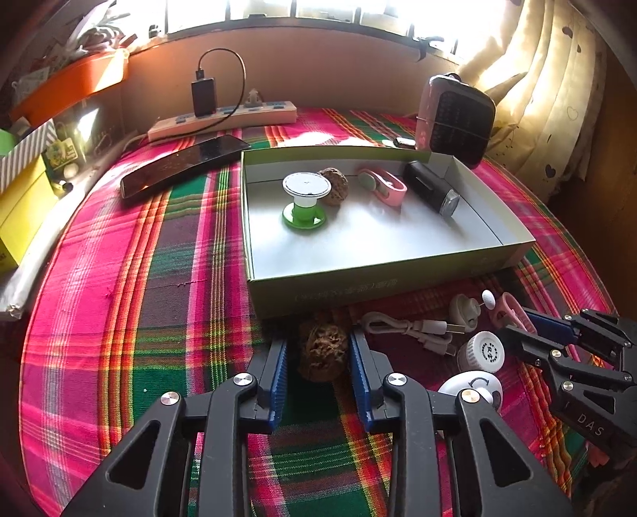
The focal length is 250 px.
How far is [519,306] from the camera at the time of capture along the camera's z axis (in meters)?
0.133

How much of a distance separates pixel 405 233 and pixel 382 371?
13.6 cm

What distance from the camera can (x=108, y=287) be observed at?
5.24 inches

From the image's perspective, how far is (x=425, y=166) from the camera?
22.2 centimetres

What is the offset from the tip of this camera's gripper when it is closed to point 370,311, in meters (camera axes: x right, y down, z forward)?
(0.031, -0.010, 0.012)

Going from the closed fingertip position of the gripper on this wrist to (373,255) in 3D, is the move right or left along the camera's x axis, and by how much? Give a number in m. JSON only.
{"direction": "right", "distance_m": 0.039}

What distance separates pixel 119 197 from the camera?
7.92 inches

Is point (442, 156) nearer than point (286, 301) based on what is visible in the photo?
No

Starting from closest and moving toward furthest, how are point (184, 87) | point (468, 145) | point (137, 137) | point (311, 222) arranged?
point (311, 222) → point (468, 145) → point (137, 137) → point (184, 87)

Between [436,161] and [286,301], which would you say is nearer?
[286,301]

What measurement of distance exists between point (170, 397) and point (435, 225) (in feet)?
0.741

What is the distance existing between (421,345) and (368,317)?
0.038m

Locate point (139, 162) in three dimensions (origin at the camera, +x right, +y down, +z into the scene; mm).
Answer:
(-263, -159, 263)

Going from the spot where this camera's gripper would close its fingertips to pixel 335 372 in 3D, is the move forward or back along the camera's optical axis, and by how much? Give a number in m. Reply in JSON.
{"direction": "back", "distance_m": 0.024}

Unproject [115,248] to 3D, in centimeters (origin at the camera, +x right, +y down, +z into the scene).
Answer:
(-17.4, -1.9, 15.7)

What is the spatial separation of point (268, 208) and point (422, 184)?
5.76 inches

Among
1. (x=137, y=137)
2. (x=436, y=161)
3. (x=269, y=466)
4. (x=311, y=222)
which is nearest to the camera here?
(x=269, y=466)

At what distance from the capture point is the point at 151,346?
0.115 meters

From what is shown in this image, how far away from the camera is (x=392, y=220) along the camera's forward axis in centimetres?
20.0

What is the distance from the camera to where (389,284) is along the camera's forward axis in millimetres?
135

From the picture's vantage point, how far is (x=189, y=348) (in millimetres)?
119

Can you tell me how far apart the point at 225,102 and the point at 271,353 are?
0.544 meters

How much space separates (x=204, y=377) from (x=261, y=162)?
0.590 feet

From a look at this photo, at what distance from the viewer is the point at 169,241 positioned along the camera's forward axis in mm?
166

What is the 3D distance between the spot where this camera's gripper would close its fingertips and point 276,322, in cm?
2.4

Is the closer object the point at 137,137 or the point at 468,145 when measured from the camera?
the point at 468,145

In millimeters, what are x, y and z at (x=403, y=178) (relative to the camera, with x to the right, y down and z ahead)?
(95, -102, 248)
